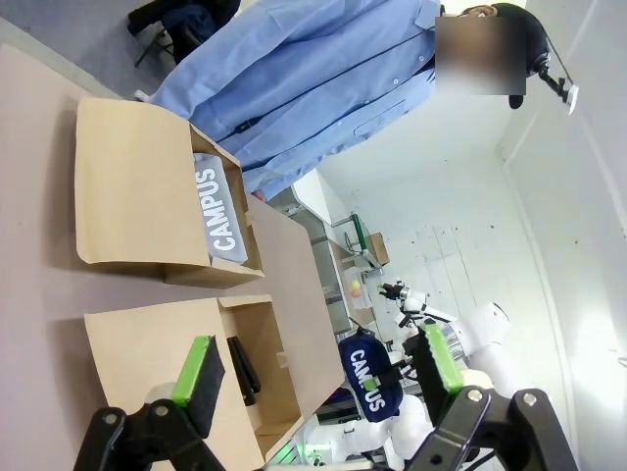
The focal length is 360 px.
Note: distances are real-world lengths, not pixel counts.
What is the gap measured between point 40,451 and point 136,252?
0.239 metres

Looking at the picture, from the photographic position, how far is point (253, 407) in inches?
23.01

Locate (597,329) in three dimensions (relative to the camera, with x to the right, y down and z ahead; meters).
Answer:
(2.435, 0.758, 2.287)

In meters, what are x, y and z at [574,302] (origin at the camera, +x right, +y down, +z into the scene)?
(2.425, 0.574, 2.638)

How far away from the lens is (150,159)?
41.2 cm

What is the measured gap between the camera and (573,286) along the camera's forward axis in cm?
261.1

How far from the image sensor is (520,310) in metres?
3.105

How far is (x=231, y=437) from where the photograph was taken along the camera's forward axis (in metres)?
0.384

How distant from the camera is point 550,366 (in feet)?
9.462

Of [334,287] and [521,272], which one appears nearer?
[334,287]

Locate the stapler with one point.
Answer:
[243, 368]

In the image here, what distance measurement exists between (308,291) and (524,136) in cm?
289.9

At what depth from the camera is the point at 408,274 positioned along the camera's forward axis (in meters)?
3.508

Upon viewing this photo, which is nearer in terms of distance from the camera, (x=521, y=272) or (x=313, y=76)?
(x=313, y=76)

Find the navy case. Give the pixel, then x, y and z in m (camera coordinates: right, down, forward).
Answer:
(371, 368), at (0.130, 0.284, 0.750)

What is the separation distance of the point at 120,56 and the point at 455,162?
329.1 centimetres

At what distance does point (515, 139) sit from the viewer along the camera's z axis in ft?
10.000

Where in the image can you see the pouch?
(220, 210)

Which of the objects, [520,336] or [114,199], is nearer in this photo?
[114,199]

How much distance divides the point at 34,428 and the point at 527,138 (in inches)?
142.62
